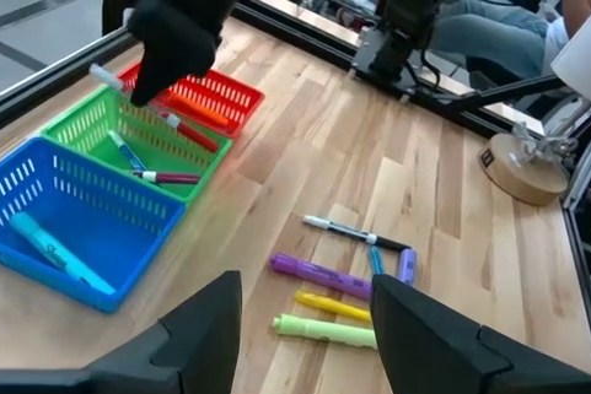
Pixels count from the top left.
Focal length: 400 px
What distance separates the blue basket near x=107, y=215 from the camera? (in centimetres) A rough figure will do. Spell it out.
thirty-nine centimetres
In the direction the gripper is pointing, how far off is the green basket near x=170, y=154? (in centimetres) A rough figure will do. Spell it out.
thirty-seven centimetres
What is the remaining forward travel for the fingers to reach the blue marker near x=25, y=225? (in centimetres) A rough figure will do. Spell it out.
twenty-three centimetres
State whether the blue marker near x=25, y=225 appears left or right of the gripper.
left
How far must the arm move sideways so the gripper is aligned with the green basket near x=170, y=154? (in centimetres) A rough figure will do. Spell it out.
left by fourteen centimetres
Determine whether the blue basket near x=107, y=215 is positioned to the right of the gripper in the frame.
no
